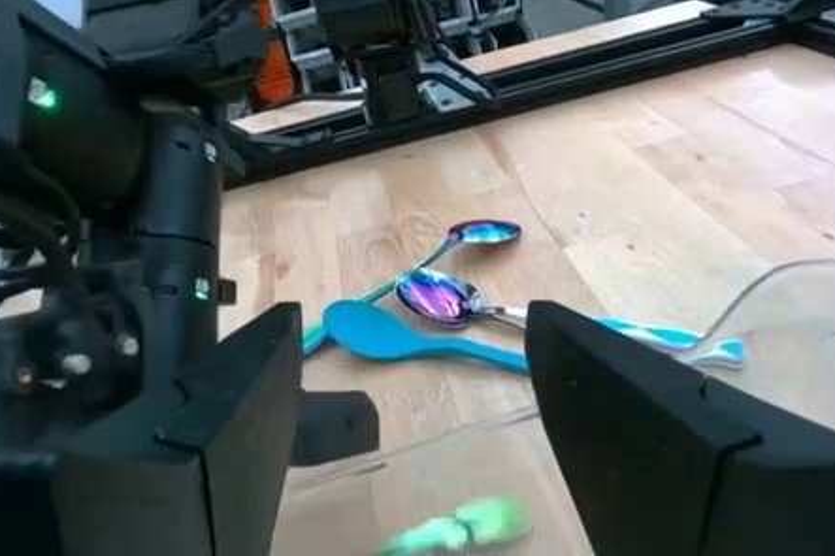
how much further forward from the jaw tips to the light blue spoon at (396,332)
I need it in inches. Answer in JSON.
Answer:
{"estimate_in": 8.1}
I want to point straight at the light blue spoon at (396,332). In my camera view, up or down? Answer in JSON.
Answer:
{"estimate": "down"}
